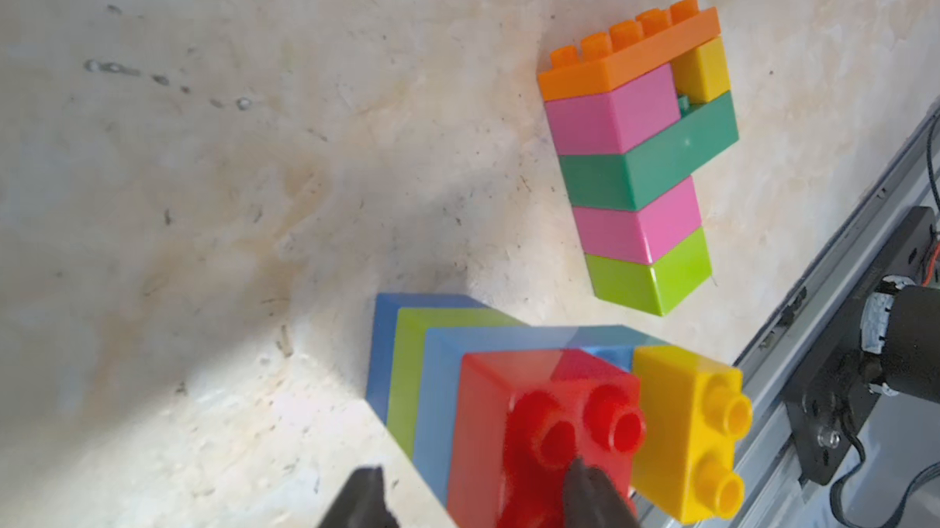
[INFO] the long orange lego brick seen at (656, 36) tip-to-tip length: 65 millimeters
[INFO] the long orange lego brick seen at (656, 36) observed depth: 164 millimeters
